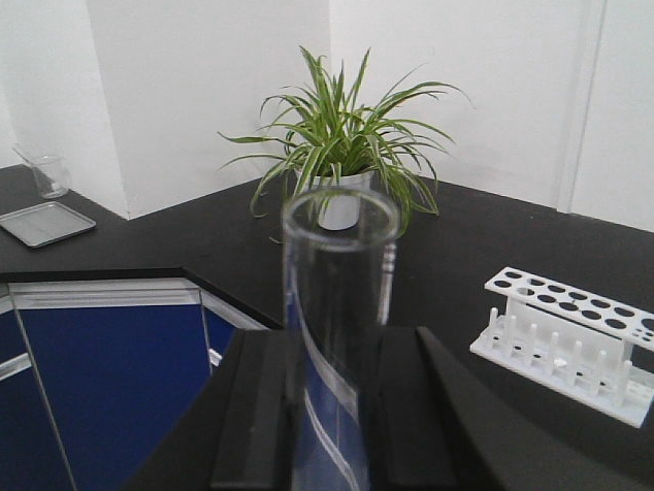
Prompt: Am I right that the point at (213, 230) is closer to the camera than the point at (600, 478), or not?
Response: No

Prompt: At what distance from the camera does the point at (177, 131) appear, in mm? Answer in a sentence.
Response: I'd estimate 1198 mm.

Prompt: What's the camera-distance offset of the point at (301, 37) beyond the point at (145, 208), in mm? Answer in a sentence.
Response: My estimate is 190 mm.

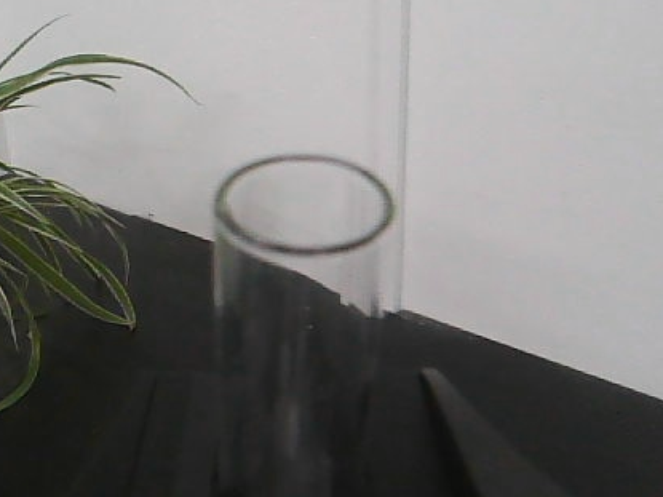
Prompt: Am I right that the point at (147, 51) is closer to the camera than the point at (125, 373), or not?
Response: No

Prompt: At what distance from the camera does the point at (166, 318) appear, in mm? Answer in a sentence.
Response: I'd estimate 873 mm.

